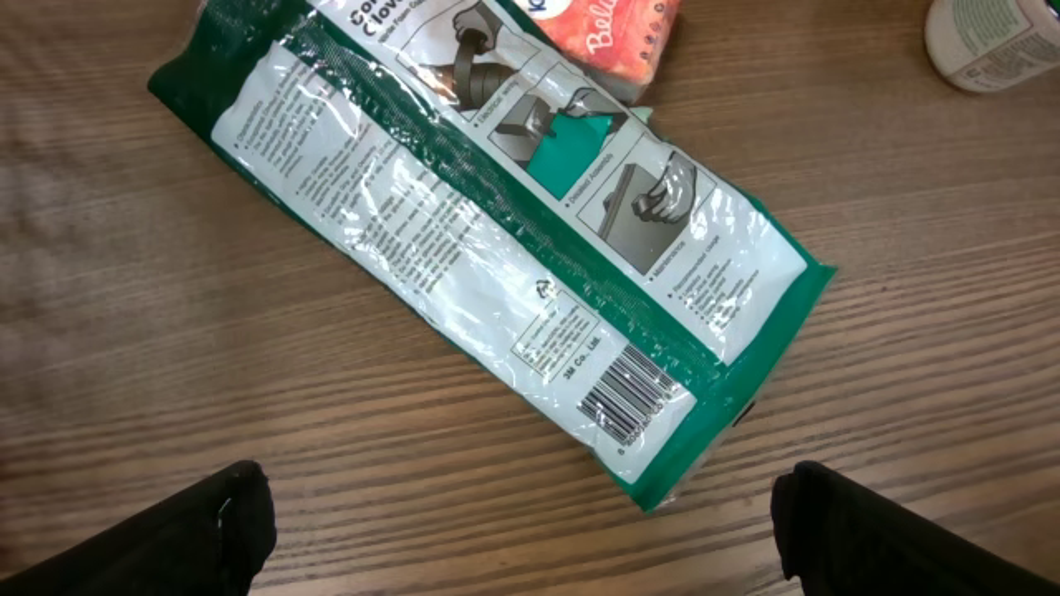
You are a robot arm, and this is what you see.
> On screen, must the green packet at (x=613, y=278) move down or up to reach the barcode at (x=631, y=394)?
down
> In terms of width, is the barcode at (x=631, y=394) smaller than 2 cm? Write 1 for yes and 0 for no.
0
